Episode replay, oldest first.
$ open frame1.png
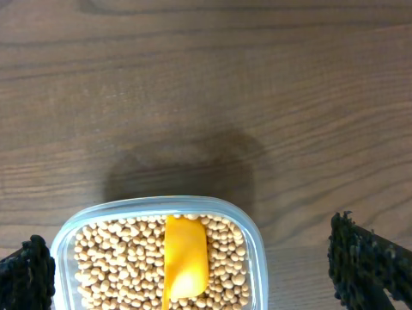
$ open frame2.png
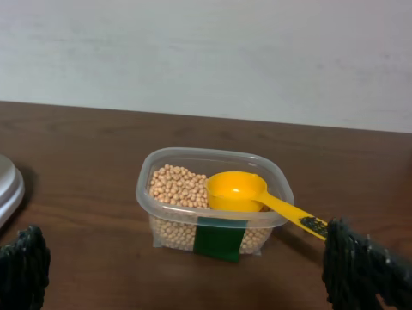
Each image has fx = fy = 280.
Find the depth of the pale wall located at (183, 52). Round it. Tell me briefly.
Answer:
The depth is 56 centimeters.
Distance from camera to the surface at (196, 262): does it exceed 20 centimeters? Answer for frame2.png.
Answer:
yep
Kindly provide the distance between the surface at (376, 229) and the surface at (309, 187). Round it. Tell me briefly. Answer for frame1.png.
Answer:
Close to 8 centimeters.
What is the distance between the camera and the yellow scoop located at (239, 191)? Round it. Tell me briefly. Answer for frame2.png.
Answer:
About 30 centimeters from the camera.
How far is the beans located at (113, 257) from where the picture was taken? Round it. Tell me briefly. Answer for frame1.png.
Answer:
About 21 centimeters from the camera.
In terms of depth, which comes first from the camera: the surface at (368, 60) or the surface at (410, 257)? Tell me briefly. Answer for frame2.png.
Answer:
The surface at (410, 257), it seems.
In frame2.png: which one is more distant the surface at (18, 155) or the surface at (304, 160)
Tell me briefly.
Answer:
The surface at (304, 160), I'd say.
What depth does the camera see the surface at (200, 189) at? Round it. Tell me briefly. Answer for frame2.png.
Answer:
The depth is 31 centimeters.
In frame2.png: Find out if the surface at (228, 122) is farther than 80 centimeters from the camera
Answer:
nope
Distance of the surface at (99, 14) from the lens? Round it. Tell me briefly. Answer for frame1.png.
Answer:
That's 26 centimeters.
